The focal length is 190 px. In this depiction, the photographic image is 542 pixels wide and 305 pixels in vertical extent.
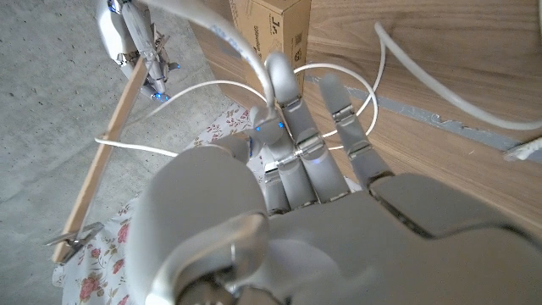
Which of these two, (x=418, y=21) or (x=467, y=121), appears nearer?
(x=418, y=21)

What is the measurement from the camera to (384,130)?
346 mm

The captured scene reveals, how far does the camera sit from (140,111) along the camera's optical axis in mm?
791

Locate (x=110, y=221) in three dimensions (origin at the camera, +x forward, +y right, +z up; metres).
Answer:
(0.756, -0.629, -0.237)

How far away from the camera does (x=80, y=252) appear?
0.70 meters

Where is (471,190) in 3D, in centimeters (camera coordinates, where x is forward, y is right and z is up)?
(29.0, 31.4, -4.6)

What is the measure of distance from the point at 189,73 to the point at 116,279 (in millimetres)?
746

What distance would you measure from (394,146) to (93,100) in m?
0.94

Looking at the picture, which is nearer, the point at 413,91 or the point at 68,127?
the point at 413,91

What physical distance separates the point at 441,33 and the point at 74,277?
1.07m

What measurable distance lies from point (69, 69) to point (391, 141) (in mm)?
940

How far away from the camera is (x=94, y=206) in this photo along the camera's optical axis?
84.7 centimetres

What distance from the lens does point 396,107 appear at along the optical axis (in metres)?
0.30

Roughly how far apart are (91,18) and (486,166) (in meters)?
1.00

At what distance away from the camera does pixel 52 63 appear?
1.919 ft

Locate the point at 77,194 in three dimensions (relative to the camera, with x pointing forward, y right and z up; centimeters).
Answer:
(78.5, -79.0, -14.2)

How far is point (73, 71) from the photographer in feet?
2.03

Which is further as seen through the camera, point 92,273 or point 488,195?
point 92,273

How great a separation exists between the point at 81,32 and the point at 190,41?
13.45 inches

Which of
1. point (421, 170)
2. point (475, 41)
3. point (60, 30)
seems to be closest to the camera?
point (475, 41)

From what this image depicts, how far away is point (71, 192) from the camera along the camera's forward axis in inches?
30.32

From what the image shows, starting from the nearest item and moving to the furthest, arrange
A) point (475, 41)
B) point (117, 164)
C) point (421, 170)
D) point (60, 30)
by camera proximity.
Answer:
point (475, 41) → point (421, 170) → point (60, 30) → point (117, 164)

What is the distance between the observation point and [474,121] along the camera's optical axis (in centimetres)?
23.5
